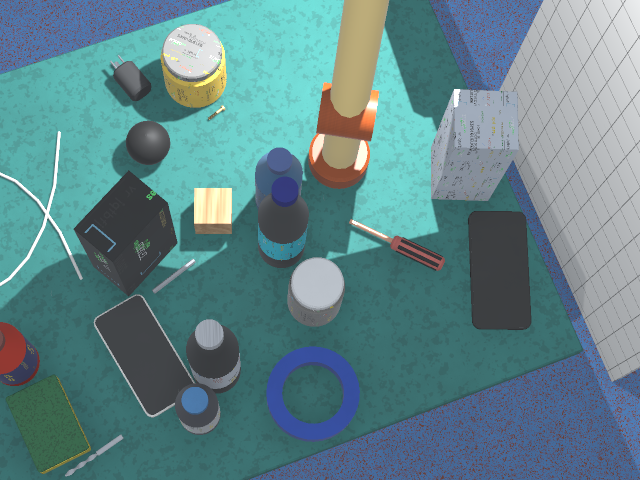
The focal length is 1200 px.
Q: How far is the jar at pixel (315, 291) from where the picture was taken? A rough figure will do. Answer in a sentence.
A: Along the camera's viewing axis, the jar at pixel (315, 291) is 142 centimeters out.
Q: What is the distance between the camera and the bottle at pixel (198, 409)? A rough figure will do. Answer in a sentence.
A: Looking through the camera, the bottle at pixel (198, 409) is about 135 centimeters away.
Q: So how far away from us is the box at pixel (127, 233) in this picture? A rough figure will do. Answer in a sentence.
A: The distance between the lens and the box at pixel (127, 233) is 135 centimeters.
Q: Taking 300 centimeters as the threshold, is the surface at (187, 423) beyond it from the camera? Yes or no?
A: no
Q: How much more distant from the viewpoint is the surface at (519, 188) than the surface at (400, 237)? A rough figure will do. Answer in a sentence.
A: The offset in depth of the surface at (519, 188) relative to the surface at (400, 237) is 99 centimeters.
